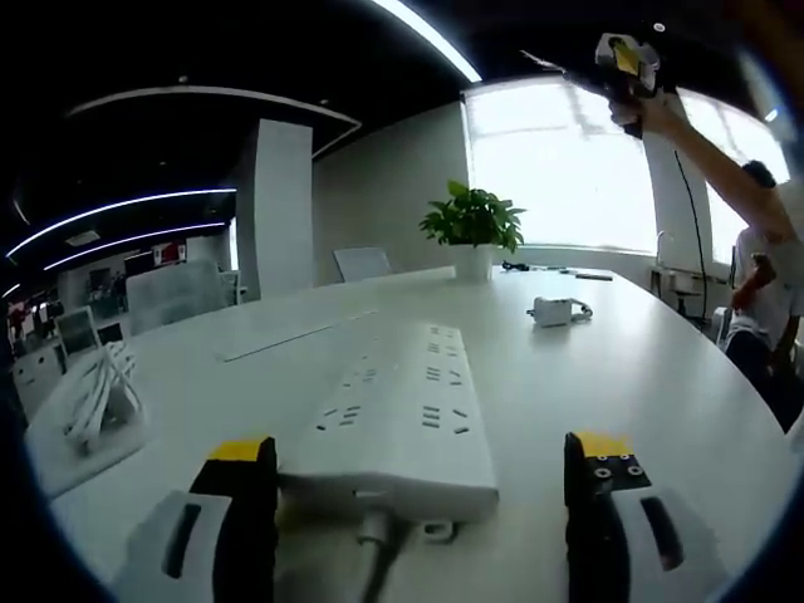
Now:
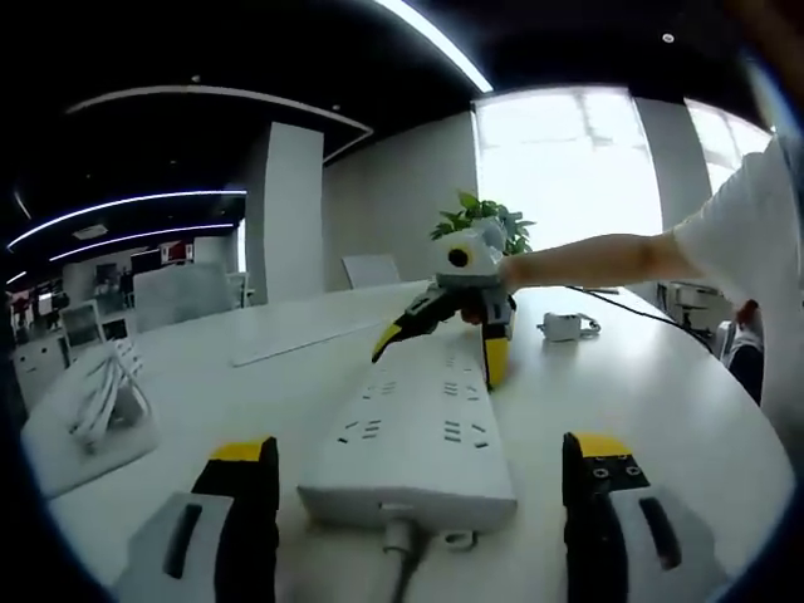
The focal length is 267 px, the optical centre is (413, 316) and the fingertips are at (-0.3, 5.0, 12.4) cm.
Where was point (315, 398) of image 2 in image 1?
[303, 390]
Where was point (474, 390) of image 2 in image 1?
[457, 374]
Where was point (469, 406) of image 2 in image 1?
[450, 391]
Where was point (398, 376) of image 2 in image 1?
[380, 362]
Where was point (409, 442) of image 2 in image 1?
[386, 427]
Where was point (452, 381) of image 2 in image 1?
[435, 366]
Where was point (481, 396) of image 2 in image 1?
[464, 381]
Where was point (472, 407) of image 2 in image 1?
[454, 392]
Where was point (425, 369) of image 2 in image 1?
[407, 355]
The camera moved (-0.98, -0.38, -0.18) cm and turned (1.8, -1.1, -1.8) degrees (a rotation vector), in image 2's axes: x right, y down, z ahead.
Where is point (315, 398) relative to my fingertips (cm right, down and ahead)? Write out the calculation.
In image 1: (303, 390)
Lens distortion: too large to triangulate
Estimated depth ≈ 20.7 cm
Right of the camera ≈ -8.3 cm
Down from the camera ≈ 6.9 cm
From the fingertips = (right, down, depth) - fingertips = (-8.3, 6.9, 20.7) - (-0.3, 5.0, 12.4) = (-8.0, 1.9, 8.3) cm
Would closing now pinch that exact spot? no
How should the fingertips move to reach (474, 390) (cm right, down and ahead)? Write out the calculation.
In image 1: (457, 374)
Lens distortion: too large to triangulate
Estimated depth ≈ 16.7 cm
Right of the camera ≈ 4.0 cm
Down from the camera ≈ 4.8 cm
From the fingertips = (right, down, depth) - fingertips = (4.0, 4.8, 16.7) - (-0.3, 5.0, 12.4) = (4.3, -0.2, 4.3) cm
Would closing now pinch that exact spot? no
